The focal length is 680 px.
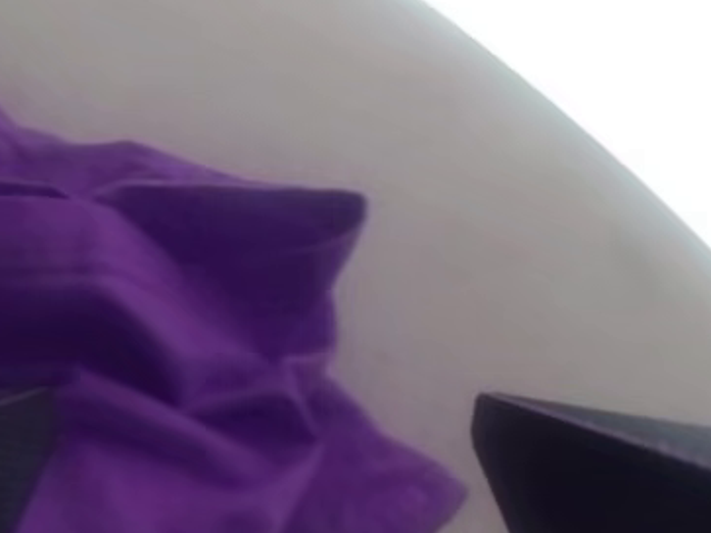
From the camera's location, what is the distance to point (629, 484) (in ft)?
0.233

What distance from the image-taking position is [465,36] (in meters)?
0.289

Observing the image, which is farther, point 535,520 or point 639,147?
point 639,147

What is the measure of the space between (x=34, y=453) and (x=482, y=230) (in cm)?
20.0

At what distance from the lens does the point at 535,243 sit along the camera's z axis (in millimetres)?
267

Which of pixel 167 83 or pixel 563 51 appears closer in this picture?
pixel 167 83

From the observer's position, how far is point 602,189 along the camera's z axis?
0.285m

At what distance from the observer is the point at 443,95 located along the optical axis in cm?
27.5

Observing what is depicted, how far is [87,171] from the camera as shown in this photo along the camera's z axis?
0.187 meters

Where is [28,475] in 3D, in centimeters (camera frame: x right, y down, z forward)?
(-5.0, 3.3, 9.3)

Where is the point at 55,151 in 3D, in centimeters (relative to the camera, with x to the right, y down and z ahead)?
(-9.0, -3.5, 18.8)

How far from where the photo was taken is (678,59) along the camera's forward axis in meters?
0.330

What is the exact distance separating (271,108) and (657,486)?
21.4cm

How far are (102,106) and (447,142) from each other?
5.37 inches

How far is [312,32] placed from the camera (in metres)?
0.267

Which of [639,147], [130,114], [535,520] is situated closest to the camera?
[535,520]

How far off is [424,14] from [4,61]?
180 millimetres

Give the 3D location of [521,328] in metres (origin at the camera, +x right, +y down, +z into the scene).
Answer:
(0.065, 0.024, 0.255)

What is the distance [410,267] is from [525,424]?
0.518 feet

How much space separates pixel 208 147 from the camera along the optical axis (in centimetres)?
24.0

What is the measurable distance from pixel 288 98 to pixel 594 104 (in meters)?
0.147

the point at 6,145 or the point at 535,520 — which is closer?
the point at 535,520

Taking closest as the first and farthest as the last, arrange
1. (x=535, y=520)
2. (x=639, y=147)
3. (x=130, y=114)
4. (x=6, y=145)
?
(x=535, y=520) → (x=6, y=145) → (x=130, y=114) → (x=639, y=147)
